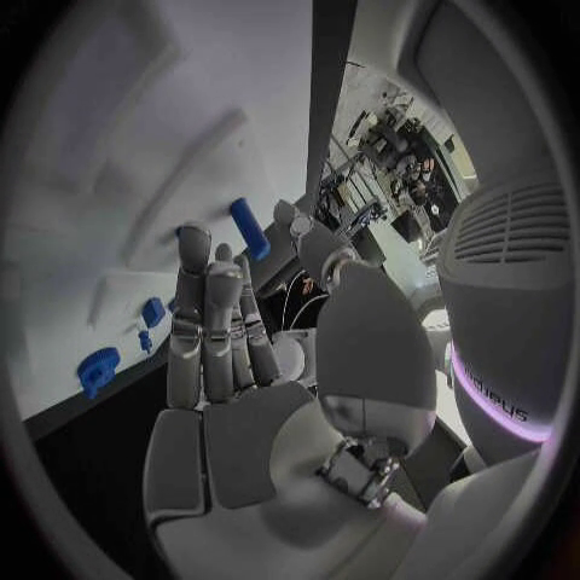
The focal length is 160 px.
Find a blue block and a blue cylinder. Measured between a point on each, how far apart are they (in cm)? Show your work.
Blue block: at (154, 311), depth ~ 12.2 cm
Blue cylinder: at (254, 236), depth ~ 11.7 cm
Difference in the image plane ~ 11.1 cm
Depth difference = 12.2 - 11.7 = 0.5 cm
Straight-line distance = sqrt(difference in the image plane**2 + depth difference**2) = sqrt(11.1**2 + 0.5**2) = 11.1 cm
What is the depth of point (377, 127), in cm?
153.0
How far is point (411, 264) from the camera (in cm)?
263.8
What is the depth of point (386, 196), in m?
2.452
